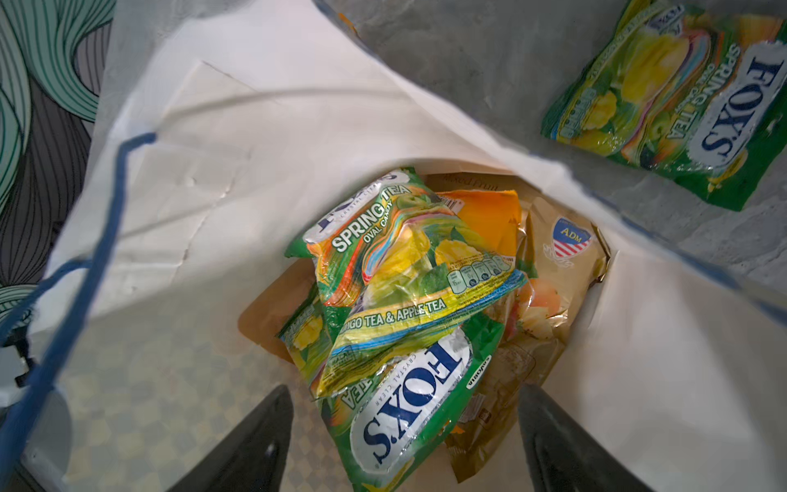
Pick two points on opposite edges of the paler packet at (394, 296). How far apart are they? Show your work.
Physical size ≈ 11.5 cm
Opposite edges: (335, 207), (427, 346)
Size in pixels = √((427 - 335)² + (346 - 207)²) = 167 px
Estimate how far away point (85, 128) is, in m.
0.529
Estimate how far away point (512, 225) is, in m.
0.221
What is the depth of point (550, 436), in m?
0.074
